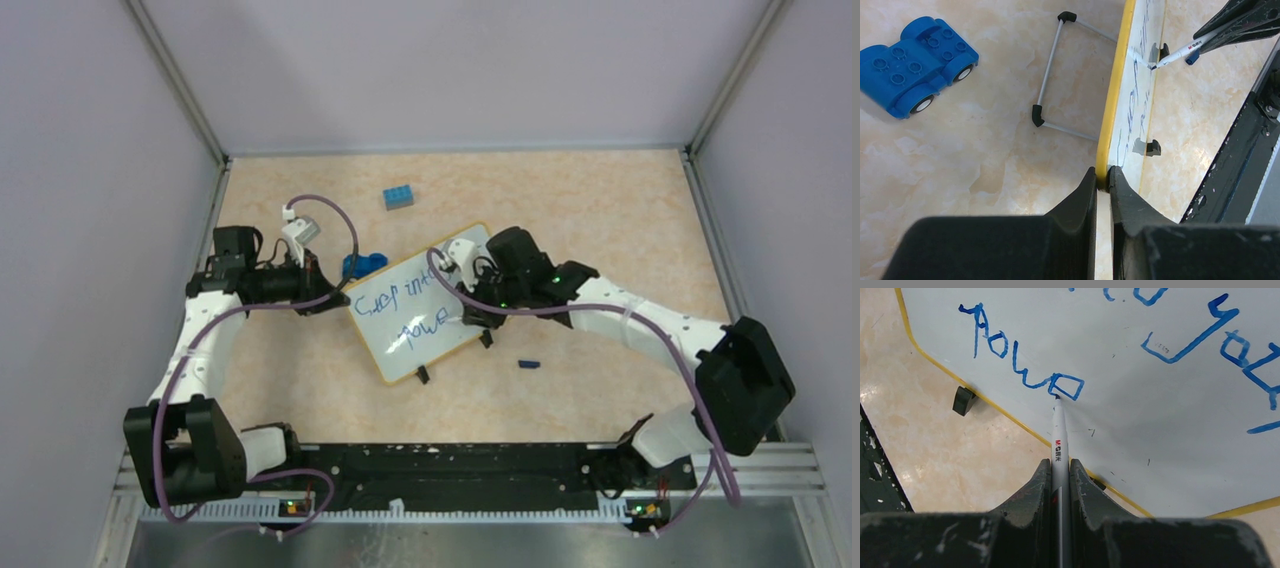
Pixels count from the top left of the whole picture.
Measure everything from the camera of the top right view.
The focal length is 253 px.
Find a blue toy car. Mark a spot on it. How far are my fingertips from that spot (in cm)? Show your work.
Where the fingertips would meet: pixel (1104, 172), depth: about 14.9 cm
Blue toy car: pixel (914, 61), depth: about 21.4 cm
Forward = object depth - fingertip depth = 21.4 - 14.9 = 6.5 cm
Right of the fingertips: about -16.3 cm
Down from the fingertips: about -8.7 cm
Straight-line distance = sqrt(forward^2 + right^2 + down^2) = sqrt(6.5^2 + (-16.3)^2 + (-8.7)^2) = 19.6 cm
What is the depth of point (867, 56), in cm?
20.1
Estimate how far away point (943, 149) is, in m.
0.246
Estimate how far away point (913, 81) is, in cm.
21.1
